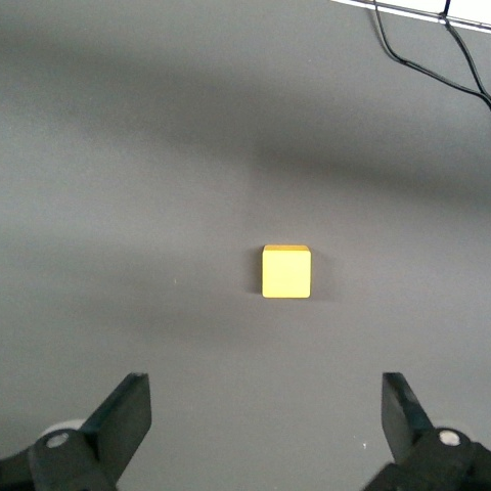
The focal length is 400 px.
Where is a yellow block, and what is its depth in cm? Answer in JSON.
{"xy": [286, 263], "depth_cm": 41.2}
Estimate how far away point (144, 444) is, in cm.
48.5
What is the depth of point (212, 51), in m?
0.437
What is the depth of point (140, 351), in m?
0.472
